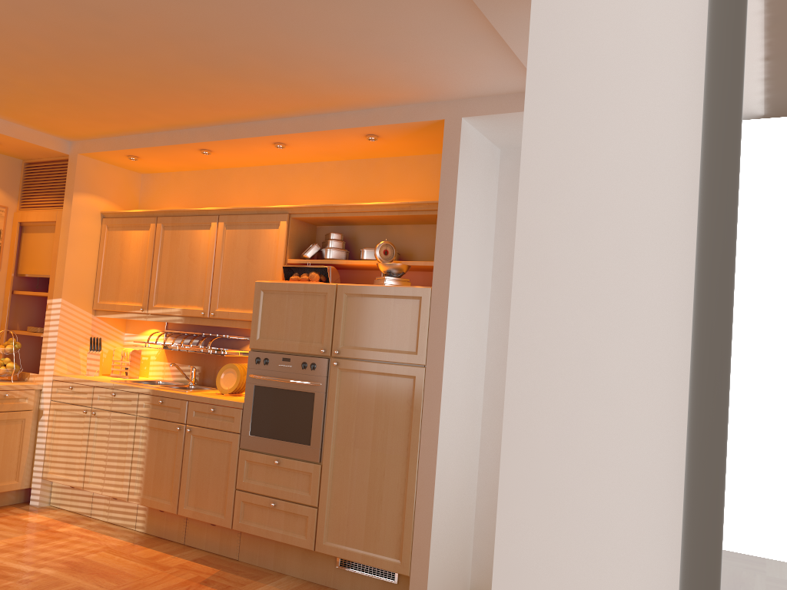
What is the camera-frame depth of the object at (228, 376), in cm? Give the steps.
Edges: (229, 363), (229, 393)
Actual size across the view ≈ 20.0 cm
Apparent size = 393 − 363 = 30 px
Focal length ≈ 680 px
Distance from the camera = focal length × actual size ÷ apparent size = 680 × 20.0 ÷ 30 = 453.3 cm
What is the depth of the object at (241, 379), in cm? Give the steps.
Edges: (240, 363), (236, 393)
Actual size across the view ≈ 20.1 cm
Apparent size = √((240 − 236)² + (393 − 363)²) = 30 px
Distance from the camera = focal length × actual size ÷ apparent size = 680 × 20.1 ÷ 30 = 455.6 cm
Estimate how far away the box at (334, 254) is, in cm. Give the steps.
Edges: (319, 252), (349, 253)
Actual size across the view ≈ 19.7 cm
Apparent size = √((349 − 319)² + (253 − 252)²) = 30 px
Distance from the camera = focal length × actual size ÷ apparent size = 680 × 19.7 ÷ 30 = 446.5 cm
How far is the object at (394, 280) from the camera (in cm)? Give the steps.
Edges: (374, 280), (410, 283)
Actual size across the view ≈ 20.6 cm
Apparent size = √((410 − 374)² + (283 − 280)²) = 36 px
Distance from the camera = focal length × actual size ÷ apparent size = 680 × 20.6 ÷ 36 = 389.1 cm
